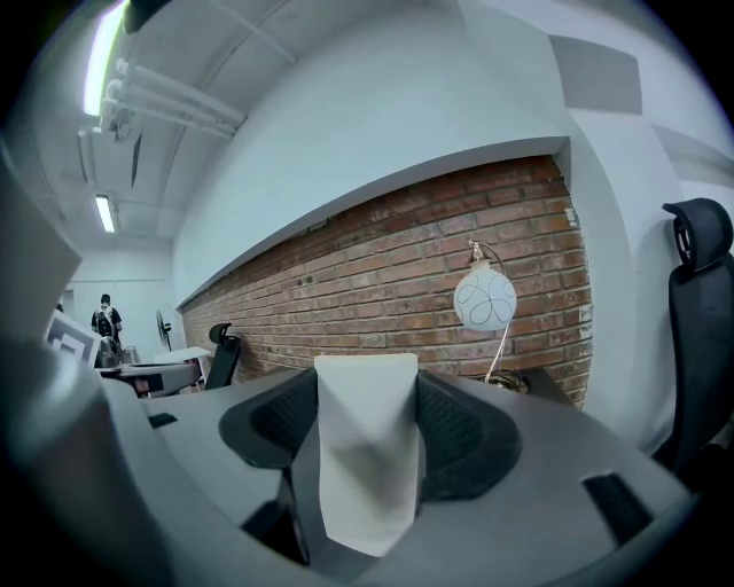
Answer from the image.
how far apart the point at (228, 263) and the white sheet at (365, 448)
Answer in centimetres. Just the number.

127.4

How far off is the white sheet at (365, 448) from whoever took this picture (centimetres)? Just the number.

8.1

Estimate the true distance between the point at (430, 247) and the point at (521, 242). Answer in centimetres. Just the number.

29.0

